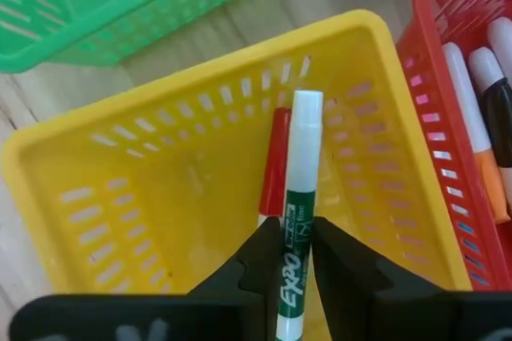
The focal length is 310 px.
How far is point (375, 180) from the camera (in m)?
0.12
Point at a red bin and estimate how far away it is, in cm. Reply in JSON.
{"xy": [449, 158], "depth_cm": 10.1}
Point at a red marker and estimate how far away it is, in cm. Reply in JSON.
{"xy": [274, 163], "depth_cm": 13.3}
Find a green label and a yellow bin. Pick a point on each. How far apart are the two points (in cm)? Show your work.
Green label: at (295, 191), depth ≈ 9.6 cm
Yellow bin: at (150, 191), depth ≈ 13.8 cm
Difference in the image plane ≈ 6.1 cm
Depth difference = 13.8 - 9.6 = 4.2 cm
Total distance = sqrt(difference in the image plane^2 + depth difference^2) = sqrt(6.1^2 + 4.2^2) = 7.4 cm
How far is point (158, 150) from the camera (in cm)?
13.0
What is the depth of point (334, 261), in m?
0.08
